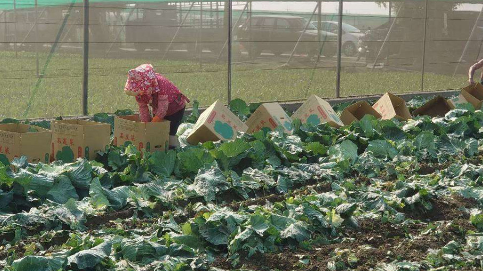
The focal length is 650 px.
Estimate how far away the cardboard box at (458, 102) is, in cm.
985.9
